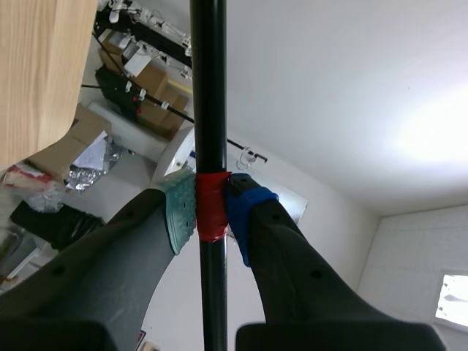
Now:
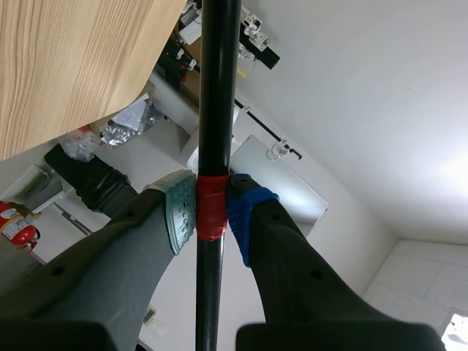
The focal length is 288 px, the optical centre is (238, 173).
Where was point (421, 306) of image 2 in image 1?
[414, 276]
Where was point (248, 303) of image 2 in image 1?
[252, 317]
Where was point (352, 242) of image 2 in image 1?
[338, 232]
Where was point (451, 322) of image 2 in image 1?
[444, 284]
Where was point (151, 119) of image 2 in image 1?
[115, 156]
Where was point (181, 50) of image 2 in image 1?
[129, 82]
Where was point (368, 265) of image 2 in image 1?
[359, 250]
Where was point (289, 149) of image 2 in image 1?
[254, 155]
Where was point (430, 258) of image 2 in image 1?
[412, 229]
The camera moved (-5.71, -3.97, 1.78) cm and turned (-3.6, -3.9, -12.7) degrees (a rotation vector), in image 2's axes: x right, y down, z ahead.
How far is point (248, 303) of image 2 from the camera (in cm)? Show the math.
Same point in image 1: (252, 317)
Lens distortion: small
With the camera's turn undone = (252, 317) rotated by (3.6, 3.9, 12.7) degrees = (242, 297)
Shift in x = 242 − 248 = -6 px, too small to triangulate
Estimated depth ≈ 233.9 cm
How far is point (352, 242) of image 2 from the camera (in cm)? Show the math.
Same point in image 1: (338, 232)
Lens distortion: small
With the camera's turn undone = (338, 232) rotated by (3.6, 3.9, 12.7) degrees = (345, 238)
Shift in x = 345 − 352 = -7 px, too small to triangulate
Estimated depth ≈ 246.2 cm
